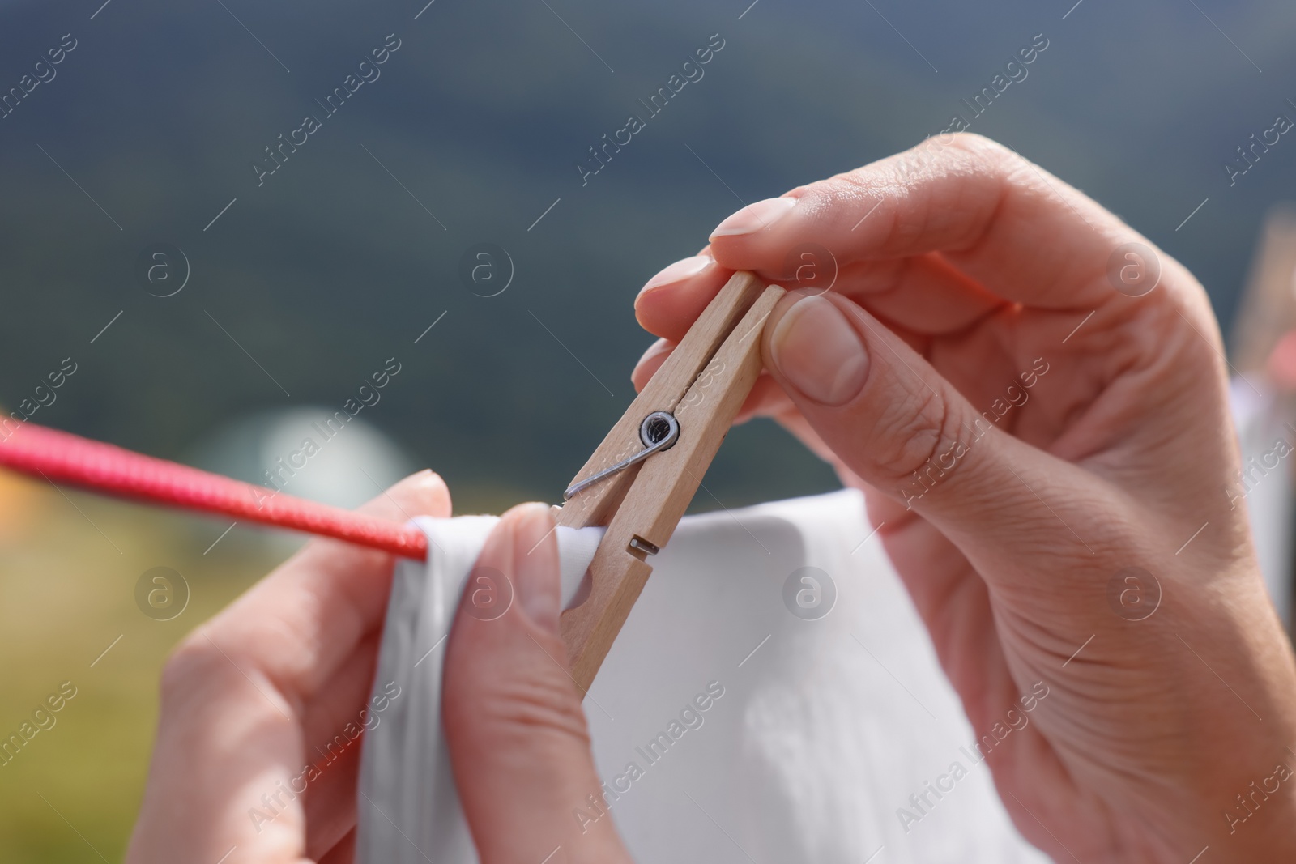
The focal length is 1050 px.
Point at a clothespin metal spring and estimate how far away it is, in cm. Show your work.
Position in the image: (652, 442)
Opposite edges: (564, 500), (677, 420)
Apparent size = sqrt((677 - 564)**2 + (500 - 420)**2) = 138 px
Actual size ~ 2.1 cm
Distance from the camera = focal length * actual size / apparent size = 1050 * 2.1 / 138 = 16.0 cm
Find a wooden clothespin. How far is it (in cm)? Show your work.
Position in the image: (658, 462)
Opposite edges: (573, 676), (752, 276)
Apparent size = sqrt((752 - 573)**2 + (676 - 276)**2) = 438 px
Actual size ~ 6.6 cm
Distance from the camera = focal length * actual size / apparent size = 1050 * 6.6 / 438 = 15.8 cm
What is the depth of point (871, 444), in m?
0.18
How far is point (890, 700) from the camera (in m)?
0.23
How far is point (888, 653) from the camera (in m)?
0.23
